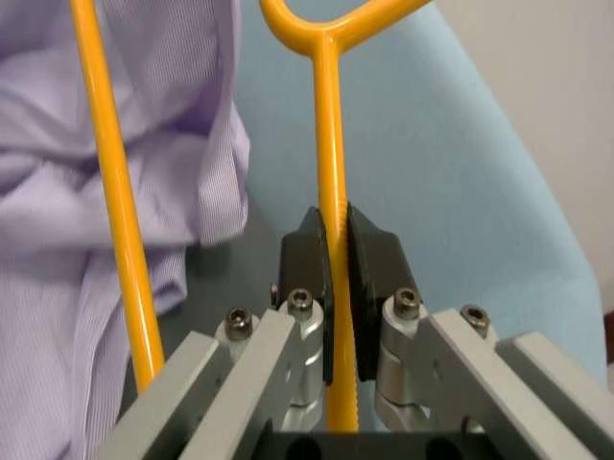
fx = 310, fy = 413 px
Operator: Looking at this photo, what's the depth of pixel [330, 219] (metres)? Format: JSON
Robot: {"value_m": 0.126}
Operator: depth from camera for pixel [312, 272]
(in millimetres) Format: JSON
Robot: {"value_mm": 100}
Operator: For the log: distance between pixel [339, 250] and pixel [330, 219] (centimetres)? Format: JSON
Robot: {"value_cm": 1.0}
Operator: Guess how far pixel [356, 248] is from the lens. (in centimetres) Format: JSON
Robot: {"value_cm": 11.0}
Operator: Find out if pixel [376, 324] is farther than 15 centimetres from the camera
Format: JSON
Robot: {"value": false}
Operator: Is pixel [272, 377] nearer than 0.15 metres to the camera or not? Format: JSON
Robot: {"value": true}
